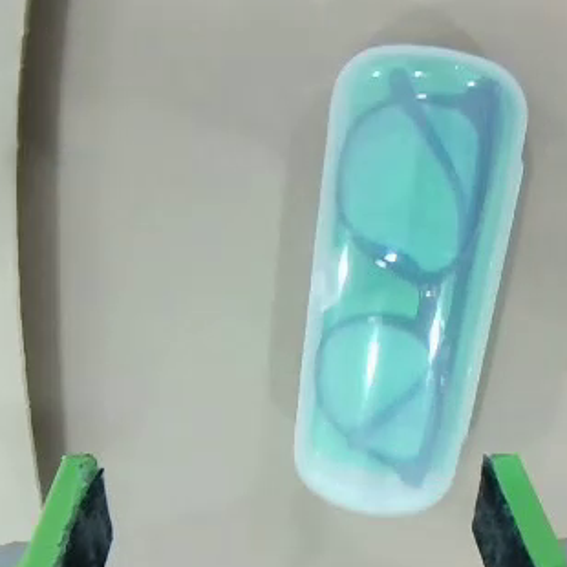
Test: the green case width greater than 4 centimetres? (Y/N)
Y

